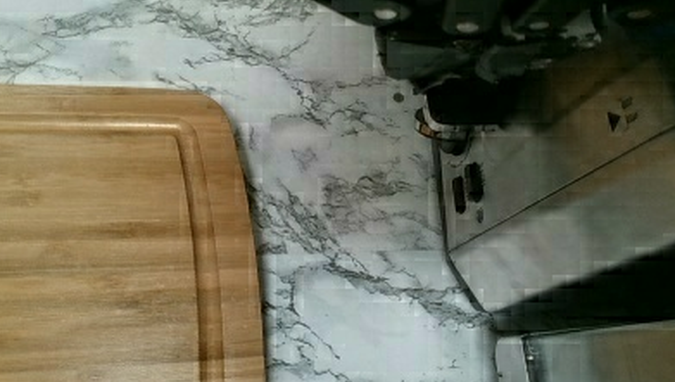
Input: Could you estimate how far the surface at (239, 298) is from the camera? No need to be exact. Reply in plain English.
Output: From where the picture was taken, the surface at (239, 298) is about 228 millimetres away.
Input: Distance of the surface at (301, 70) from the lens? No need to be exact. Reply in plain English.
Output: The distance between the lens and the surface at (301, 70) is 290 millimetres.
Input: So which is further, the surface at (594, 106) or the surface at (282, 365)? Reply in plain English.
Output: Measured from the camera, the farther of the surface at (594, 106) and the surface at (282, 365) is the surface at (282, 365).
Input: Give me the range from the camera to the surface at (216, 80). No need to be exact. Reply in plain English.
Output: Looking through the camera, the surface at (216, 80) is about 279 millimetres away.
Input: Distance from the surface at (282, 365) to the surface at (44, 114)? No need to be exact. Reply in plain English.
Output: Measured point to point, the surface at (44, 114) and the surface at (282, 365) are 154 millimetres apart.
